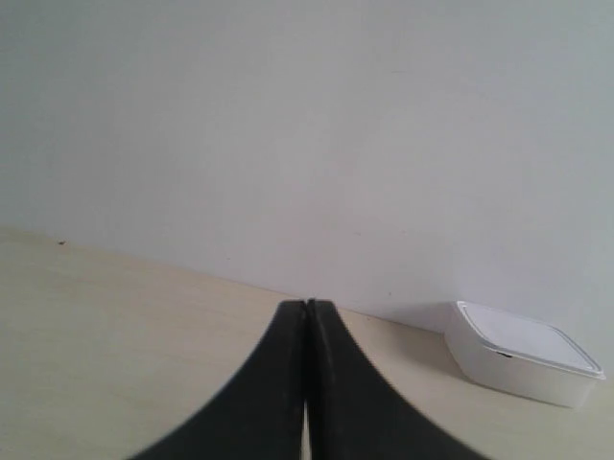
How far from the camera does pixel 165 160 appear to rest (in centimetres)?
63.4

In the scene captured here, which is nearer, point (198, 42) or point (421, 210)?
point (198, 42)

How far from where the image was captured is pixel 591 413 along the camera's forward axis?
0.642 meters

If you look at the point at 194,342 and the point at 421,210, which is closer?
the point at 194,342

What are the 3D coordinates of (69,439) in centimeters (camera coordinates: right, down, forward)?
(-18.0, 17.7, 36.5)

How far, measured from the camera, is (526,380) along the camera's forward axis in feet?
2.022

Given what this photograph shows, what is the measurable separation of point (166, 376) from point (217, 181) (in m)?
0.271

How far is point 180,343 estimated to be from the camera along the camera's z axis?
0.519 metres

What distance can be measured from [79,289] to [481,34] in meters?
0.579

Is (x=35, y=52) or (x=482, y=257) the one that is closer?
(x=35, y=52)

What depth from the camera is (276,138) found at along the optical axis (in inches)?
24.74

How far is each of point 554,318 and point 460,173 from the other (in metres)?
0.292

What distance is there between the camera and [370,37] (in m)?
0.590

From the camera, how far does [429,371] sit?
2.041ft

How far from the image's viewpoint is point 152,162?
634 millimetres

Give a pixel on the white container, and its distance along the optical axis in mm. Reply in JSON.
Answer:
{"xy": [523, 359], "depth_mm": 605}

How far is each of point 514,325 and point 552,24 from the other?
411mm

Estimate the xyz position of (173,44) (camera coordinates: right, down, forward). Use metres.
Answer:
(-0.164, -0.203, 0.589)
